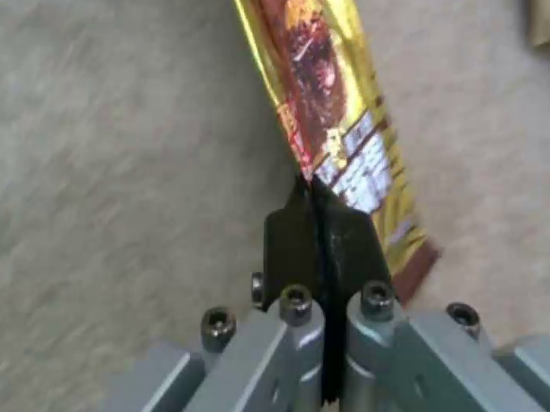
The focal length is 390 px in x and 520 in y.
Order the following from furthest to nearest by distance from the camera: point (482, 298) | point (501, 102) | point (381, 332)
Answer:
point (501, 102), point (482, 298), point (381, 332)

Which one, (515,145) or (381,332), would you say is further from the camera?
(515,145)

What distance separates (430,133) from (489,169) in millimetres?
30

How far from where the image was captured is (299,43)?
135mm

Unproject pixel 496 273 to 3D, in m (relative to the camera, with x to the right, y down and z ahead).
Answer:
(0.096, 0.022, 0.165)

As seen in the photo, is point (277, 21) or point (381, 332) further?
point (277, 21)

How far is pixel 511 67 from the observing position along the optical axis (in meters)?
0.203

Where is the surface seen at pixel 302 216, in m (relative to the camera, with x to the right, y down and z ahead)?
(0.009, 0.002, 0.124)

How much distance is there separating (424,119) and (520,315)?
76 millimetres

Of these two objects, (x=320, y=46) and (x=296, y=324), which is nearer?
(x=296, y=324)

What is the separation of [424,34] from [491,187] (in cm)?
6.6

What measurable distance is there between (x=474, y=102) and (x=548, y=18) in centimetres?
8.6

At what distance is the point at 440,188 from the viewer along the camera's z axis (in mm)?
178

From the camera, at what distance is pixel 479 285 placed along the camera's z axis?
6.41 inches

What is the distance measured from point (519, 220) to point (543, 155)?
35 millimetres

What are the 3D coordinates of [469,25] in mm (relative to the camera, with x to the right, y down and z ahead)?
(104, -72, 203)

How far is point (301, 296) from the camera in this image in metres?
0.096

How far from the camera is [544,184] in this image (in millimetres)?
182

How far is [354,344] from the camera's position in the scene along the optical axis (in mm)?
93

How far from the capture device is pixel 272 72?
0.131m

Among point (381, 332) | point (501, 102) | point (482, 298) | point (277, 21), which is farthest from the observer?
point (501, 102)

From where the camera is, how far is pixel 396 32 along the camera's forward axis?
18.9 centimetres
